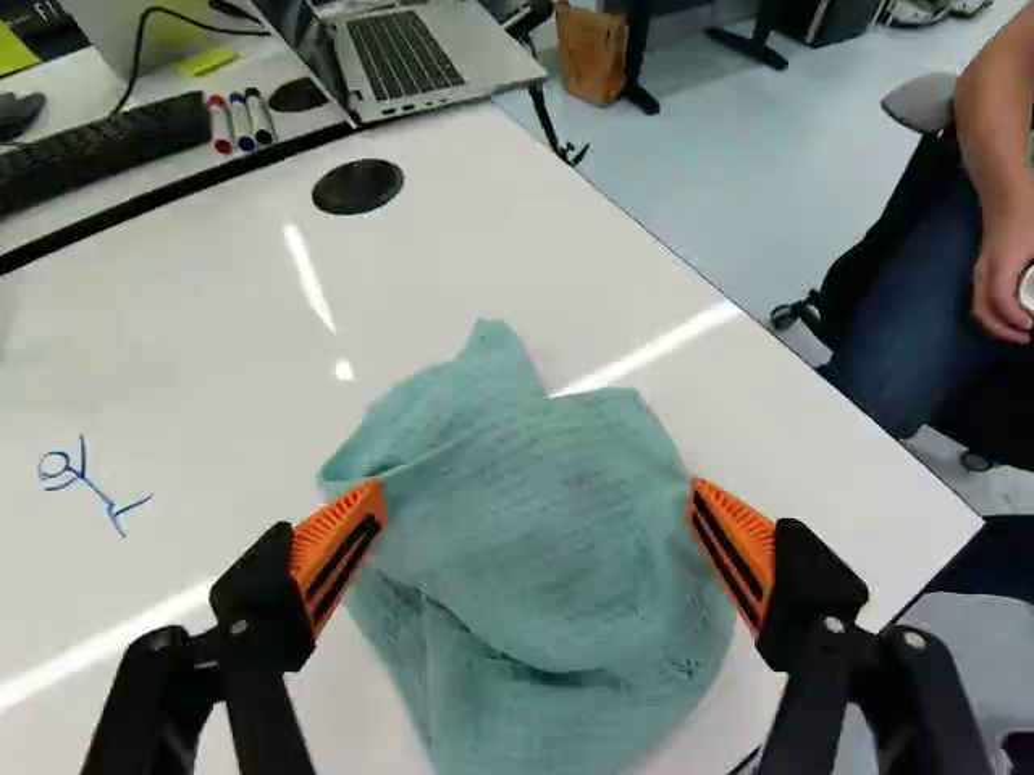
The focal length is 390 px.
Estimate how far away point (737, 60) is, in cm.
211.2
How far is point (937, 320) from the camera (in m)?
0.501
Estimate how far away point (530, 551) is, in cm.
17.1
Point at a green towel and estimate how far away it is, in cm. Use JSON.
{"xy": [540, 604], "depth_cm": 16.5}
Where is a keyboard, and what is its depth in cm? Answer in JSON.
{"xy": [404, 60], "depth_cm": 47.2}
